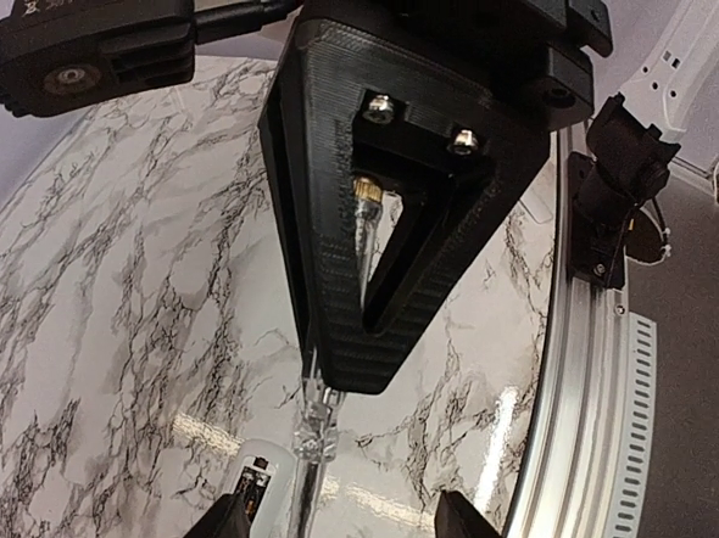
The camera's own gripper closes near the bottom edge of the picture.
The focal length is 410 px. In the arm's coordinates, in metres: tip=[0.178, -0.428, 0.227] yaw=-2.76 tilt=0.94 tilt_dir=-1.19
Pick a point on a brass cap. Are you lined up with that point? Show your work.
Brass cap: at (368, 189)
Spot straight below the gripper: (344, 516)
Offset right in the image ≈ 0.009 m
Offset up in the image ≈ 0.073 m
Image right, in the arm's axes = (cos(yaw), sin(yaw)) = (cos(-2.76), sin(-2.76)) = (-0.928, -0.372)
Image up, in the arm's axes = (-sin(yaw), cos(yaw)) = (0.372, -0.928)
Move = offset right × image right + offset up × image up = 0.009 × (-0.928, -0.372) + 0.073 × (0.372, -0.928) = (0.019, -0.071) m
Goal = tip + move = (0.178, -0.428) + (0.019, -0.071) = (0.197, -0.499) m
Distance to move = √(0.019² + (-0.071)²) = 0.073 m
Lined up (within 0.02 m)? 0.073 ≥ 0.02, so no
